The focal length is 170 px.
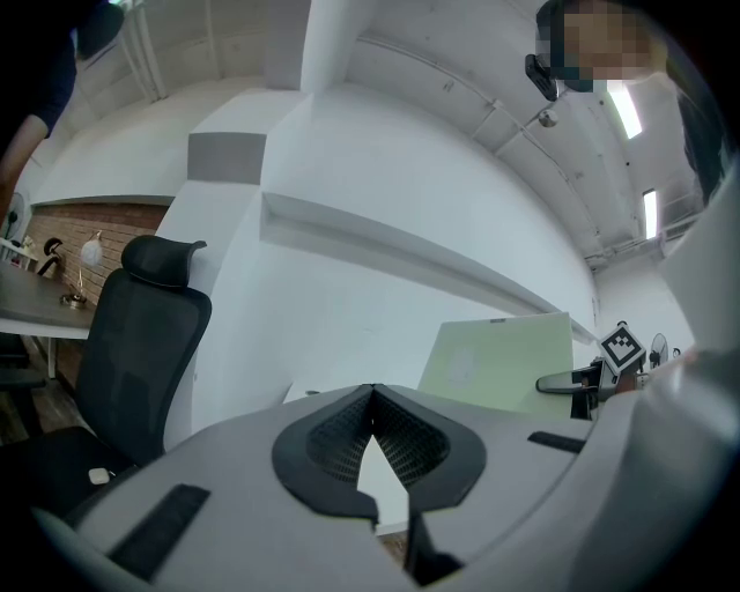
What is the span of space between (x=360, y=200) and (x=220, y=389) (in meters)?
1.008

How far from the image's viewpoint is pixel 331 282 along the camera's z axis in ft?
2.532

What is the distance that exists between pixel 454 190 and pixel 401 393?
1.238 metres

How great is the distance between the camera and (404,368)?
2.594ft

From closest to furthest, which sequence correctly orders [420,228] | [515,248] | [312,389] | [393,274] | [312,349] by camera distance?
[312,389] < [312,349] < [420,228] < [393,274] < [515,248]

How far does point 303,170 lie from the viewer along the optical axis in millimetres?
670

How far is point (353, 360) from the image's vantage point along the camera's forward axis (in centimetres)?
73.2

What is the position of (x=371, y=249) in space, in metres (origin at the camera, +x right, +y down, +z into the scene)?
(0.005, -0.240, 0.863)

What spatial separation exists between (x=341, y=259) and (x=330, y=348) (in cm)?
40.9

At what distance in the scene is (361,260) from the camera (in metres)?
0.835

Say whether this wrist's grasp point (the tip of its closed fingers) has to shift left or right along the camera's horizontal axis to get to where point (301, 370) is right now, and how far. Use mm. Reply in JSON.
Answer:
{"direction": "left", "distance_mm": 296}

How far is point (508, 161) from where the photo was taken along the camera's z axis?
143.0 centimetres

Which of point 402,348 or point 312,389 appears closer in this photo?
point 312,389

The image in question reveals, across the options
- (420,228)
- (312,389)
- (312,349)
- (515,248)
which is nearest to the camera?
(312,389)

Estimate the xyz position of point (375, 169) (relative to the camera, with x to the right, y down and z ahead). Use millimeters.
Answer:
(23, -658, 785)

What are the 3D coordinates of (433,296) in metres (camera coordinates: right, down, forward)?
(0.336, 0.000, 0.913)

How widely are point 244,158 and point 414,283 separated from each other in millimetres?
964

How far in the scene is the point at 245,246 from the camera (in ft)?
1.994

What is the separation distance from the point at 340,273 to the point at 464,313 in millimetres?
741

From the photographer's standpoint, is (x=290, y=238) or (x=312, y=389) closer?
(x=312, y=389)

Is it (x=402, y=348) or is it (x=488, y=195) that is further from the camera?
(x=488, y=195)

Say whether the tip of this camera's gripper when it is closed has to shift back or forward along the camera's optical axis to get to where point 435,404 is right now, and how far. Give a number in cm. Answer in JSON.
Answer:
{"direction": "back", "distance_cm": 3.0}

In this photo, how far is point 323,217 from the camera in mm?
745

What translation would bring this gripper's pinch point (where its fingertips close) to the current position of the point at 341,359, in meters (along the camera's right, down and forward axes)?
(-0.133, 0.216, 0.610)

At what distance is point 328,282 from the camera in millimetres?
769

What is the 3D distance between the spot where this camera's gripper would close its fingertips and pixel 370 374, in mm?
696

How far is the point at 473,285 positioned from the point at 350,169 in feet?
3.207
